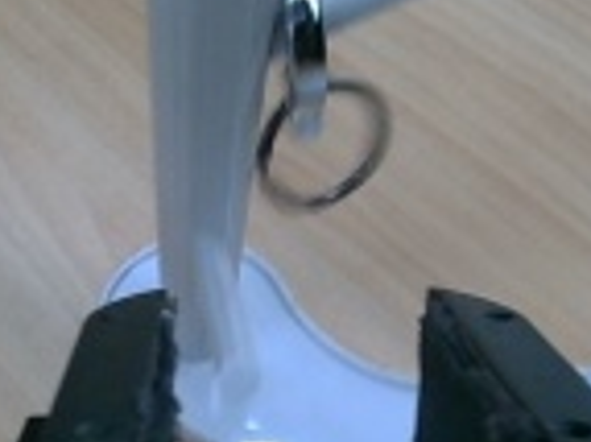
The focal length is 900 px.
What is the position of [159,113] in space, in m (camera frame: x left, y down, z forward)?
(0.025, -0.019, 0.161)

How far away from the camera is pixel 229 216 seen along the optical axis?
187mm

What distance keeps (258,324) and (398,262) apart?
5.5 centimetres

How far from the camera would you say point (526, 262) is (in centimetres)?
29.2

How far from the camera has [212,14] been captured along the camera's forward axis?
0.446 ft

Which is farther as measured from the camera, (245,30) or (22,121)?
(22,121)

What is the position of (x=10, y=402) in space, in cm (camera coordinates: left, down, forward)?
(8.3, 5.3, 25.2)

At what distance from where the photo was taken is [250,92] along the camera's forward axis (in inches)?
6.11

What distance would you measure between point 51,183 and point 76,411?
22.0 cm

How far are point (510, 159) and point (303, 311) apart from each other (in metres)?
0.09

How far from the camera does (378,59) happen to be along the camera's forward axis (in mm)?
324

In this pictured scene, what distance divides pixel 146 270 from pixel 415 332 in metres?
0.08

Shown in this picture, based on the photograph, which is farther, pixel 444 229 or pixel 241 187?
pixel 444 229

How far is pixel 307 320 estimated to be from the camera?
0.855 feet

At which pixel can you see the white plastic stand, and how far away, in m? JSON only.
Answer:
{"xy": [216, 68], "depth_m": 0.146}

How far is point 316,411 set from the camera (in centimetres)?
24.8

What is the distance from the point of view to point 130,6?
0.33 metres
